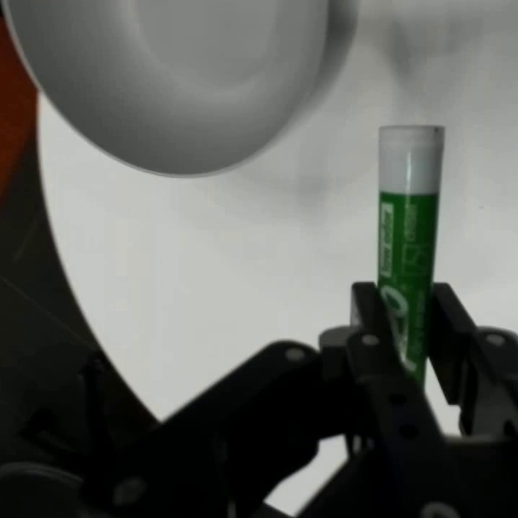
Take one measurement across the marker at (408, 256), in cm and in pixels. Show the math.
True size ≈ 1.6 cm
Endpoints: (378, 256), (435, 257)
Size in the image = √((435 − 378)² + (257 − 256)²) = 57 px
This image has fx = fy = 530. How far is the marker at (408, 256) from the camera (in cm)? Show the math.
Distance from the camera = focal length × true size ÷ size in the image = 530 × 1.6 ÷ 57 = 14.9 cm
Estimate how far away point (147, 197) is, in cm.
40.1
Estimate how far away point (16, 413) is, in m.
1.648
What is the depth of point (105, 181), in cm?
40.5
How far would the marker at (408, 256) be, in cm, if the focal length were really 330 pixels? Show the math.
Distance from the camera = focal length × true size ÷ size in the image = 330 × 1.6 ÷ 57 = 9.3 cm
